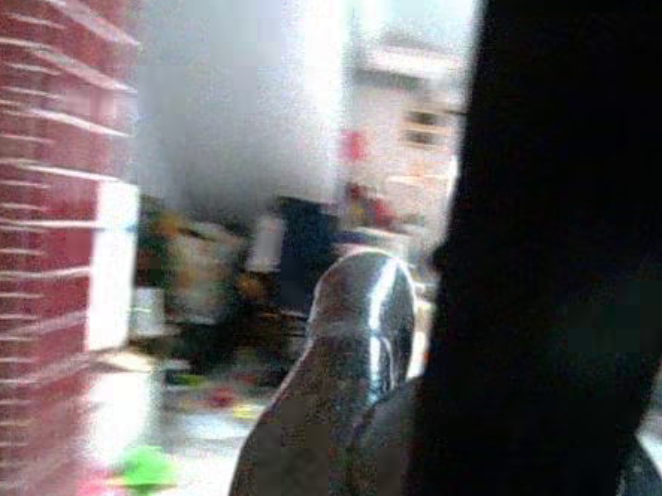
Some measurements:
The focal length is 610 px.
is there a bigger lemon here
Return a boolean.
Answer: False
Point to the black pole. (Use 'NOT_FOUND' if it's out of view.)
Answer: <602, 147>
So how far away from us is the surface at <15, 214> in this picture (inches)?
Answer: 20.5 inches
